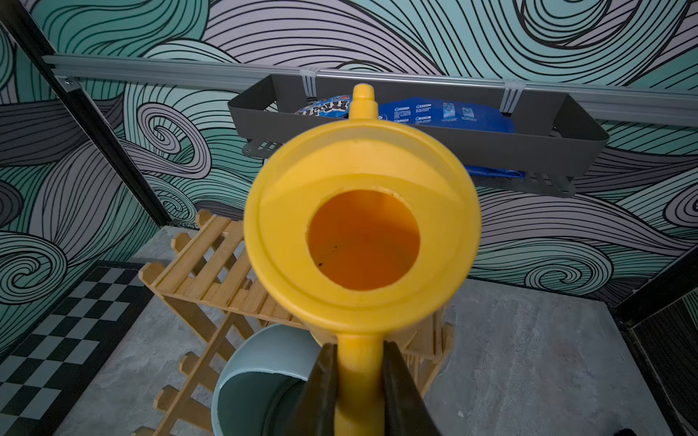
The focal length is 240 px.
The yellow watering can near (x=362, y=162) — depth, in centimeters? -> It's 10.5 cm away.
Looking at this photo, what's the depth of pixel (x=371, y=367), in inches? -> Maybe 3.1 in.
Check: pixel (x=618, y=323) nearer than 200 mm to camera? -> No
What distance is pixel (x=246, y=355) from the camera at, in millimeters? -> It's roughly 245 mm from the lens.
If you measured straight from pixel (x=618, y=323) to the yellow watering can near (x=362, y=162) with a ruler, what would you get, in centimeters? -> Estimated: 70.9 cm.
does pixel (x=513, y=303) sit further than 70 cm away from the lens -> No
